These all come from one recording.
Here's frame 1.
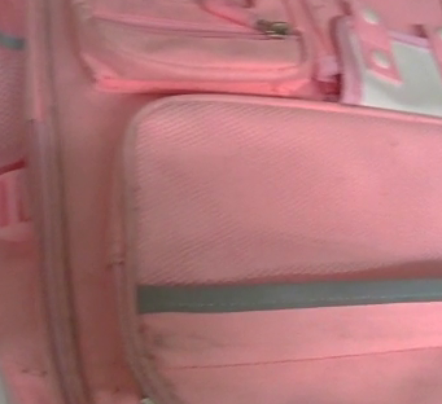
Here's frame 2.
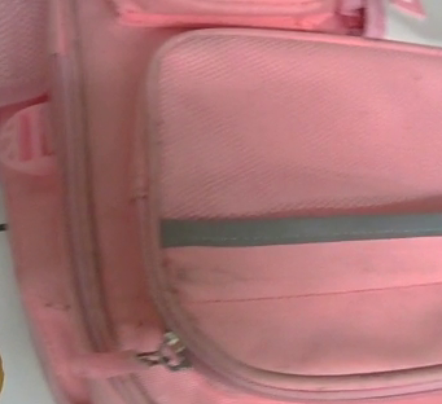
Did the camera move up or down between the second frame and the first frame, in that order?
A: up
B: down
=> A
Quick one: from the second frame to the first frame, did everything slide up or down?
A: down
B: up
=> A
